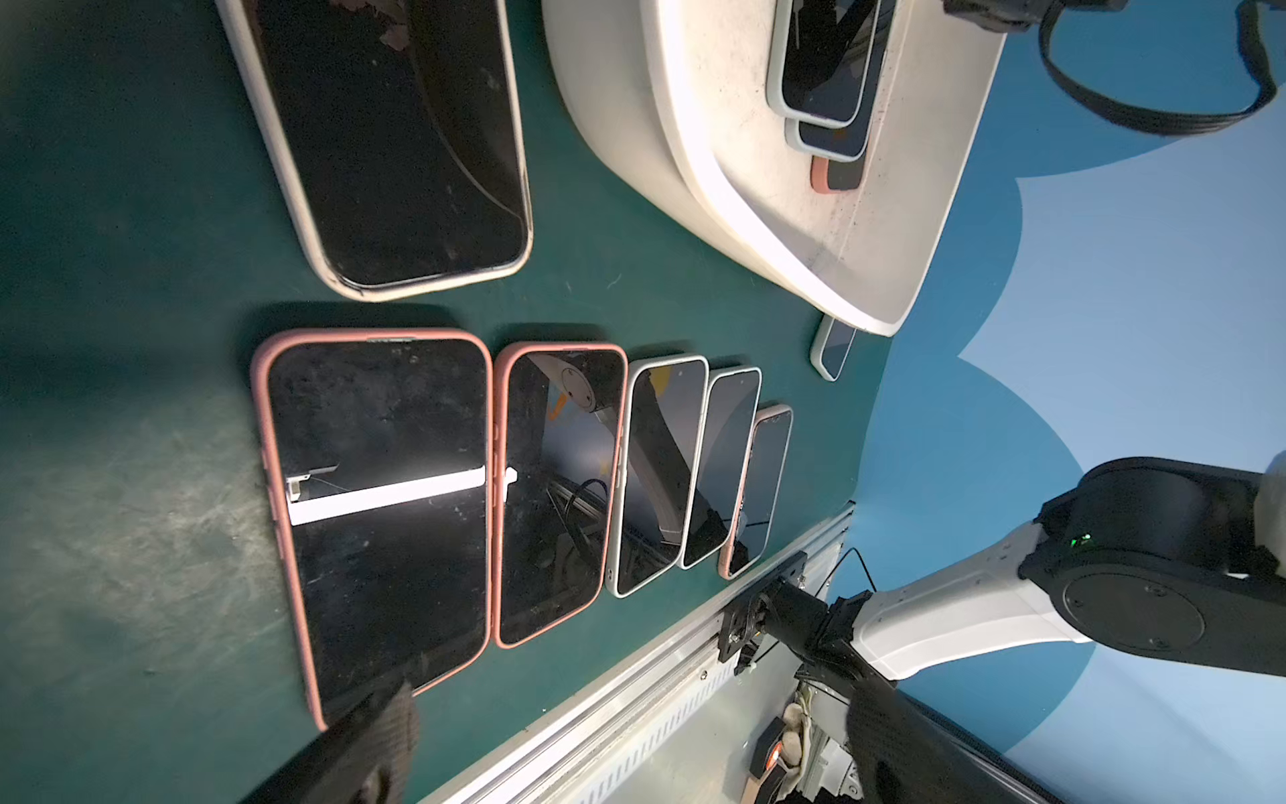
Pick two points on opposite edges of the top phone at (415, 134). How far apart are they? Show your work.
True size ≈ 7.6 cm
Opposite edges: (269, 154), (520, 120)
Apparent size = √((520 - 269)² + (154 - 120)²) = 253 px
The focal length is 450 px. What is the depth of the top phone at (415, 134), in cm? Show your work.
Depth = focal length · true size / apparent size = 450 · 7.6 / 253 = 13.5 cm
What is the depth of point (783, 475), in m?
0.480
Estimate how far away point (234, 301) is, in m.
0.125
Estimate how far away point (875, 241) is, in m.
0.369
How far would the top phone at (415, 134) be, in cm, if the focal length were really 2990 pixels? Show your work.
Depth = focal length · true size / apparent size = 2990 · 7.6 / 253 = 89.8 cm
